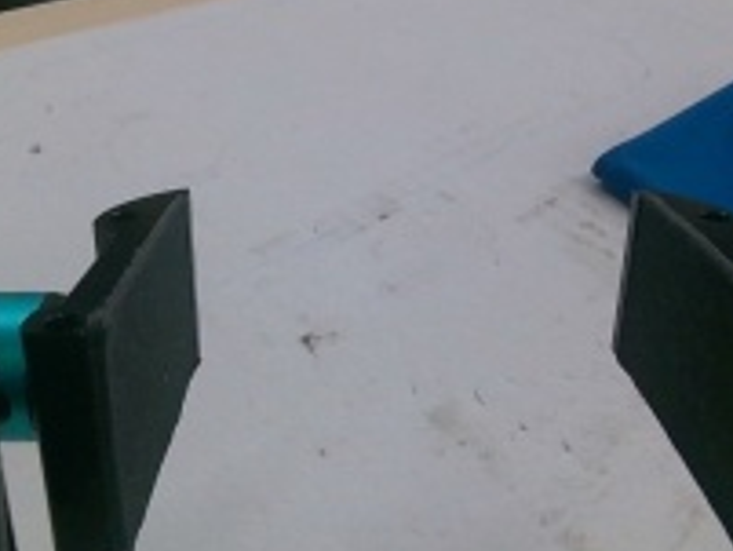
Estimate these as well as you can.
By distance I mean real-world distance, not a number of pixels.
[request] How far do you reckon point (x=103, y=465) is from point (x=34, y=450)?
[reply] 17.2 cm
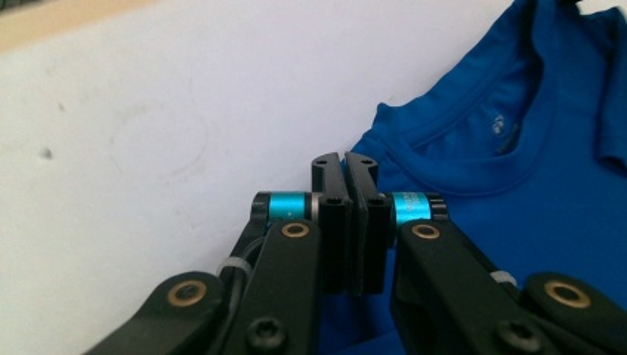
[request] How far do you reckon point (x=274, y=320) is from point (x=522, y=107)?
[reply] 21.7 cm
